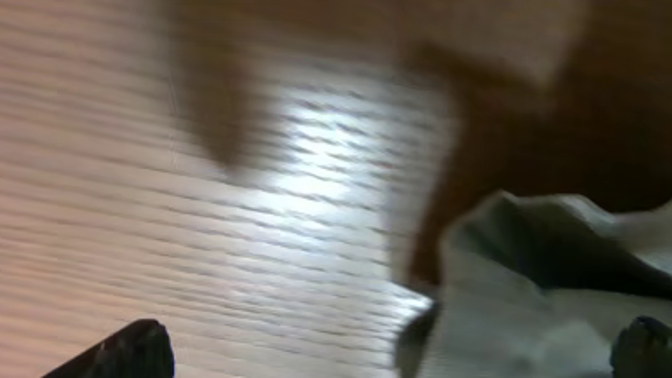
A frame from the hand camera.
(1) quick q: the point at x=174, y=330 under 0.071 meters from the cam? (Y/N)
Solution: N
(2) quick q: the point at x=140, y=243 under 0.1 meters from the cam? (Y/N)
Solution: N
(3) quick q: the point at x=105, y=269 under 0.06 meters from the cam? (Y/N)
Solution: N
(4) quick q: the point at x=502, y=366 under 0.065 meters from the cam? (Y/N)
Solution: N
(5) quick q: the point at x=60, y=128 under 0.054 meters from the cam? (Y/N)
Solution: N
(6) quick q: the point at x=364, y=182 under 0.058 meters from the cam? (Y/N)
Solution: N
